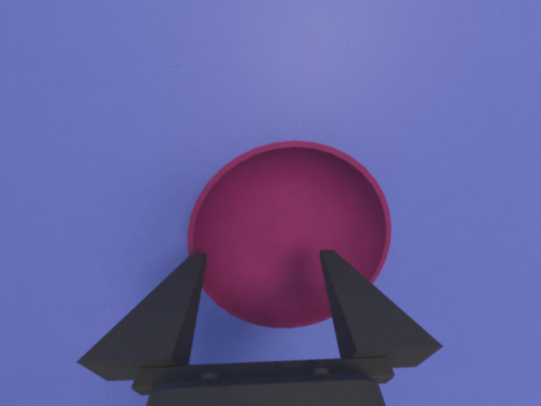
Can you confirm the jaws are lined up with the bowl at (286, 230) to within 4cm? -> Yes
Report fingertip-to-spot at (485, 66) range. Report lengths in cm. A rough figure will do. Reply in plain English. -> Measured at the fingertips, my distance to the spot at (485, 66) is 17cm.
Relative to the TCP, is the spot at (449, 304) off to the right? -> Yes
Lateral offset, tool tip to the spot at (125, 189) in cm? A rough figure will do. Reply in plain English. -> Relative to the jaws, the side-to-side position of the spot at (125, 189) is 8cm left.
